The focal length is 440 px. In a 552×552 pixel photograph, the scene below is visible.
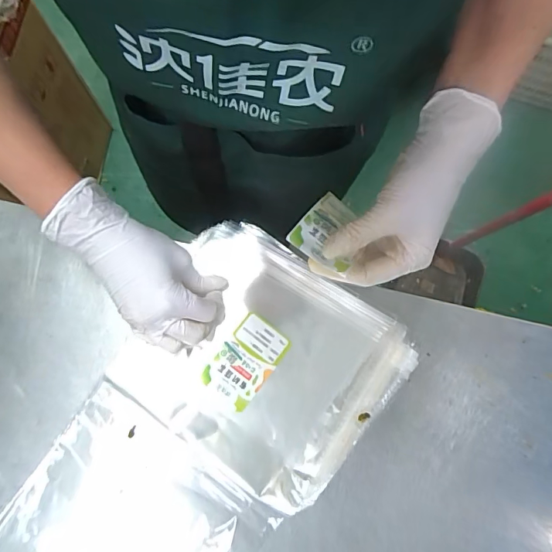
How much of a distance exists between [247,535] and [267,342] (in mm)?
168

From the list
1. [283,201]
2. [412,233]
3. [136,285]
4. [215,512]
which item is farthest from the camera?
[283,201]

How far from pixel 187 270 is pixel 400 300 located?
0.651 feet

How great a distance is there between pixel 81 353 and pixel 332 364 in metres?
0.229

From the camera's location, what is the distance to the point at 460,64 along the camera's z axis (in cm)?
31.1

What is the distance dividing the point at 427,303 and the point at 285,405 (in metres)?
0.164

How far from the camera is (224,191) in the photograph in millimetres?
495

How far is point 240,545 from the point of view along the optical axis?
0.379 metres

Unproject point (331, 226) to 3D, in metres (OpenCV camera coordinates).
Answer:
(0.043, -0.038, 0.338)

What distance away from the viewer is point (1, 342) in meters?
0.403

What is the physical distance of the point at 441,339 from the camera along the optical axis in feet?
1.339

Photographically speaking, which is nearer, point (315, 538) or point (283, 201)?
point (315, 538)

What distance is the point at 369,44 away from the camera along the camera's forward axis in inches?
9.90

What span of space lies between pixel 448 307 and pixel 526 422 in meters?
0.125

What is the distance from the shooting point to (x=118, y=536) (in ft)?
1.261

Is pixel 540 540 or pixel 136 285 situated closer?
pixel 136 285

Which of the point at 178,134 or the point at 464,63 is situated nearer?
the point at 464,63

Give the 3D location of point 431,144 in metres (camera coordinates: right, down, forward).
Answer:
(0.107, -0.091, 0.302)

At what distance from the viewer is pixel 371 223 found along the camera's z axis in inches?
12.13

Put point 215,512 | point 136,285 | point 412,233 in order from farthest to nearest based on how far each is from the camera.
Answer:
point 215,512, point 136,285, point 412,233

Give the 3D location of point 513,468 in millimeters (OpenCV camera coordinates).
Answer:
(215, 174, 394)

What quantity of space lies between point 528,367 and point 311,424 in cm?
20.9

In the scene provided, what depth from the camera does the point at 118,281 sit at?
34.4 centimetres
